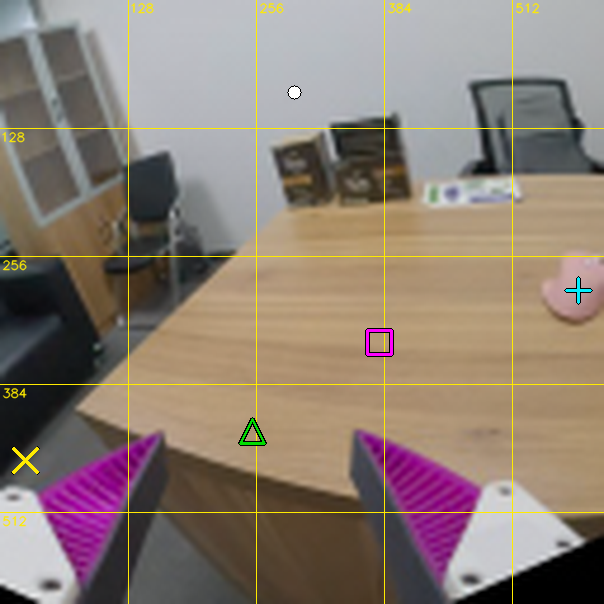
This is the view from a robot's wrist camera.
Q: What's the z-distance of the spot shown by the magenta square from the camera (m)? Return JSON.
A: {"result_m": 0.447}
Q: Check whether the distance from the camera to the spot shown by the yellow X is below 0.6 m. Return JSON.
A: {"result": false}
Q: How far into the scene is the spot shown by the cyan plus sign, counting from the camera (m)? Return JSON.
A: {"result_m": 0.377}
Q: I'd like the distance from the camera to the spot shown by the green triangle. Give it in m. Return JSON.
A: {"result_m": 0.376}
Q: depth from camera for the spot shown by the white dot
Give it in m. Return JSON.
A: {"result_m": 1.938}
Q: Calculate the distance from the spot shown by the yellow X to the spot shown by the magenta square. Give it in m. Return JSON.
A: {"result_m": 1.638}
